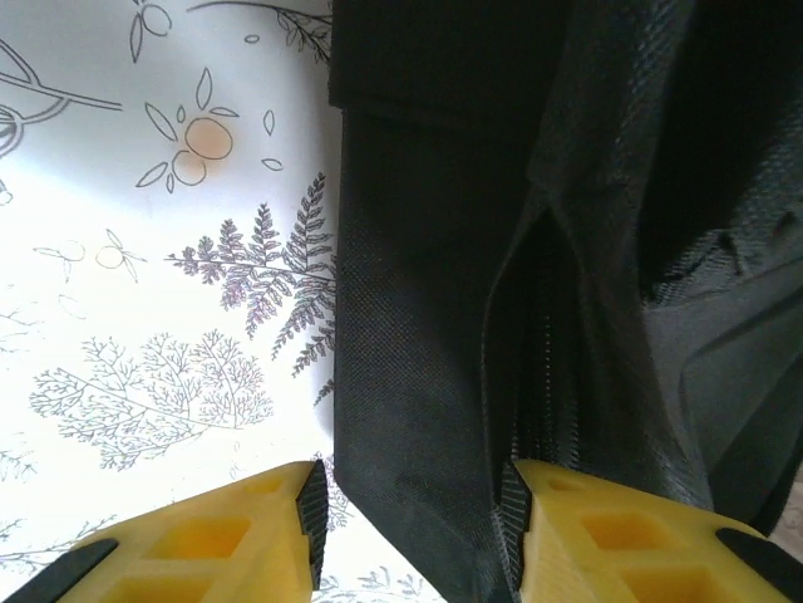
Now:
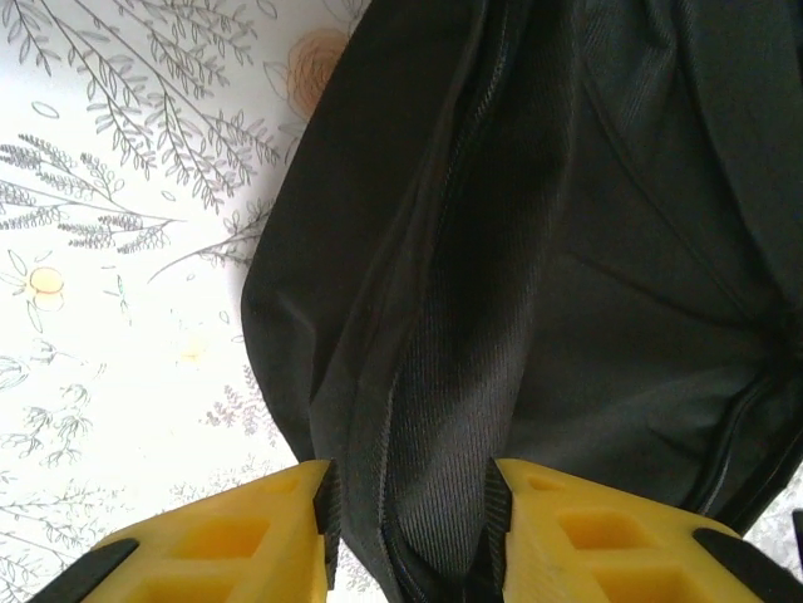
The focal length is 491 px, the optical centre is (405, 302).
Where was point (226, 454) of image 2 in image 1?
[185, 320]
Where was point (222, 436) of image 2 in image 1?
[191, 292]
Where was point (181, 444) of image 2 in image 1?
[130, 280]
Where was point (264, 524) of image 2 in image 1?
on the gripper
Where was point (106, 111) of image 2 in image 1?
out of view
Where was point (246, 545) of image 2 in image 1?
on the gripper
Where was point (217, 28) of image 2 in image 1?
out of view
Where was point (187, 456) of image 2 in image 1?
[131, 302]
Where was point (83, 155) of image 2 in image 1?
out of view
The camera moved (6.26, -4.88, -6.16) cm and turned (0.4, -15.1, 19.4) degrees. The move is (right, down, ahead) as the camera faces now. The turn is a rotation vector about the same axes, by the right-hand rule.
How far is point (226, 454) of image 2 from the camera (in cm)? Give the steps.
Same point in image 1: (185, 320)
Lens distortion: small
Corrected for the turn = (185, 320) rotated by (-0.4, 15.1, -19.4) degrees = (342, 368)
Disparity in x = 342 - 226 = 116 px
Pixels from centre = 342 - 405 = -63 px
Depth = (focal length * move right - pixels from centre * move ahead) / disparity = (491 * 6.26 - (-63) * (-6.16)) / 116 = (3073.66 - 388.08) / 116 = 2685.58 / 116 = 23.2 cm
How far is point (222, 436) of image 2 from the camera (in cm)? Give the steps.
Same point in image 1: (191, 292)
Lens distortion: small
Corrected for the turn = (191, 292) rotated by (-0.4, 15.1, -19.4) degrees = (338, 342)
Disparity in x = 338 - 222 = 116 px
Pixels from centre = 338 - 405 = -67 px
Depth = (focal length * move right - pixels from centre * move ahead) / disparity = (491 * 6.26 - (-67) * (-6.16)) / 116 = (3073.66 - 412.72) / 116 = 2660.94 / 116 = 22.9 cm
